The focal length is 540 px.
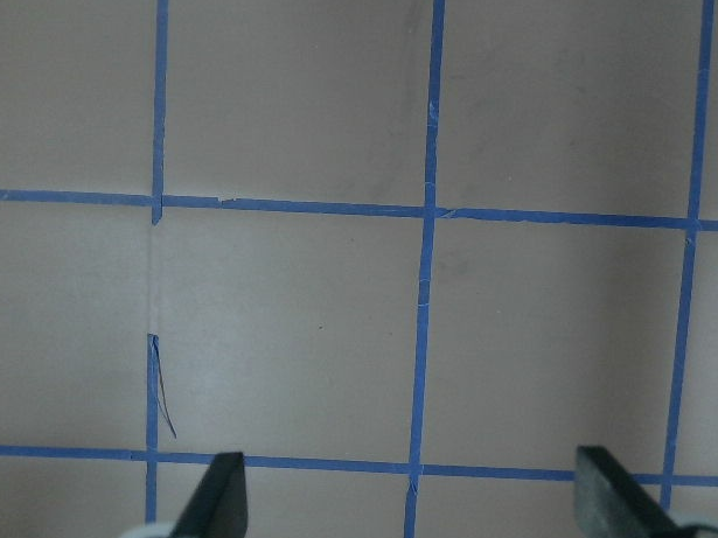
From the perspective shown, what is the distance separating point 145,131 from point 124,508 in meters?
0.35

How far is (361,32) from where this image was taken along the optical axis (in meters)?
0.47

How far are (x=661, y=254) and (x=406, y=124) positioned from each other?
10.19 inches

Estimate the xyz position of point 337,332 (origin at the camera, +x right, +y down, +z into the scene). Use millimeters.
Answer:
(-19, 58, 499)

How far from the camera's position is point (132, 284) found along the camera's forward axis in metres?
0.50

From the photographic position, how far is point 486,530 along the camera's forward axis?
512mm

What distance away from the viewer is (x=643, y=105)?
0.48 metres

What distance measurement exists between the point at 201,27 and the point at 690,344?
1.724 ft

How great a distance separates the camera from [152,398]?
0.51m

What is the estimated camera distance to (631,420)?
1.643 ft

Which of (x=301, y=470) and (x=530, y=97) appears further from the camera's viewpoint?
(x=301, y=470)

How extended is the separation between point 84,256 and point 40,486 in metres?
0.23

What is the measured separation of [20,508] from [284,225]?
14.59 inches

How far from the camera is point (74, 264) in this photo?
49.8cm

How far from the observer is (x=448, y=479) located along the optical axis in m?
0.51

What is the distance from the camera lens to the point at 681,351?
1.623 ft

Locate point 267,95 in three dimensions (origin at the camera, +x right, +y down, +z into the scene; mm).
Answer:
(-81, -154, 481)

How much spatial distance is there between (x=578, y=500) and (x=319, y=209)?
1.236 ft

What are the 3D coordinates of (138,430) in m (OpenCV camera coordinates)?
(-0.206, 0.150, 0.510)
